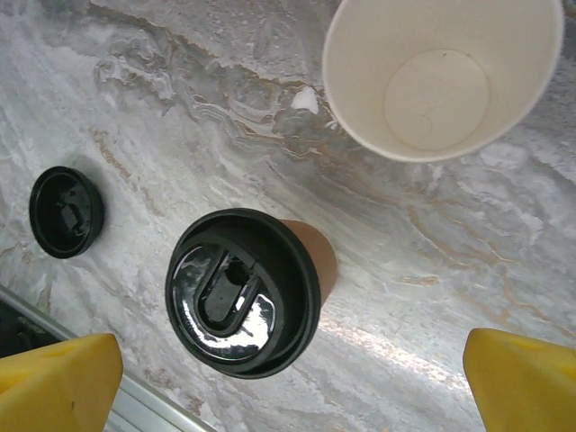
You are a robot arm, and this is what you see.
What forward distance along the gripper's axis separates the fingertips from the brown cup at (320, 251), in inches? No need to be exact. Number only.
5
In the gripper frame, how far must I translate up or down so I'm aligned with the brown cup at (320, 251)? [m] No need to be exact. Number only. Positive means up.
-0.05
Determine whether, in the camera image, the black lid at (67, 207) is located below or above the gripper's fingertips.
above
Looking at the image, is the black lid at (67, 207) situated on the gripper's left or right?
left
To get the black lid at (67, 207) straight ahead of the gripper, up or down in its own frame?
down
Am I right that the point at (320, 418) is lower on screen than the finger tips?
yes
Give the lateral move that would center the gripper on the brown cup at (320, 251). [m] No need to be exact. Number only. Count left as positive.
-0.02
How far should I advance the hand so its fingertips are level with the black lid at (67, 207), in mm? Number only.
257
